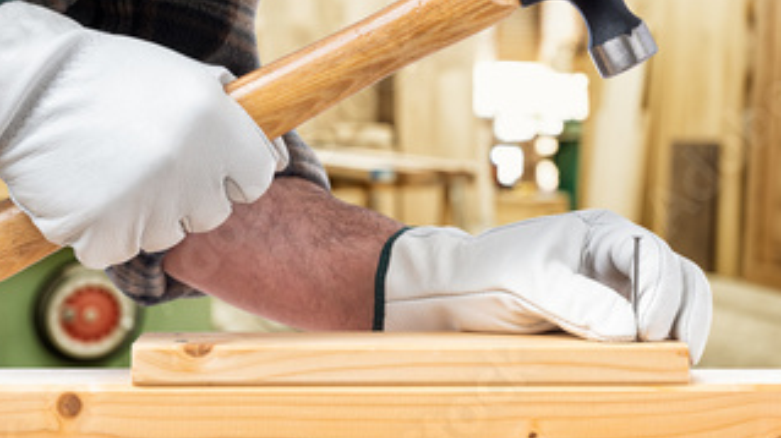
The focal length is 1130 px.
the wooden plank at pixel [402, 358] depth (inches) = 19.1
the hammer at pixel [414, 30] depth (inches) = 20.9
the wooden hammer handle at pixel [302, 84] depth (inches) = 20.7
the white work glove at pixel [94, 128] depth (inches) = 19.0
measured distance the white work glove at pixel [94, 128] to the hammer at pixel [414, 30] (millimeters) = 156
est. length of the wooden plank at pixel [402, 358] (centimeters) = 23.9
